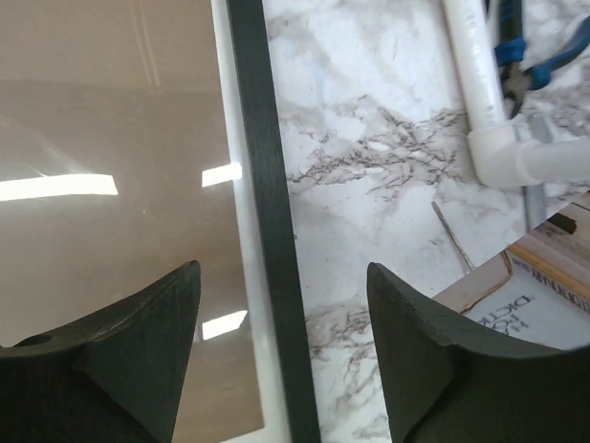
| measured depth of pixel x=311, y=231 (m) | 0.267 |
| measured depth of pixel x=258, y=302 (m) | 0.256 |
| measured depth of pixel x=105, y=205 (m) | 0.222 |
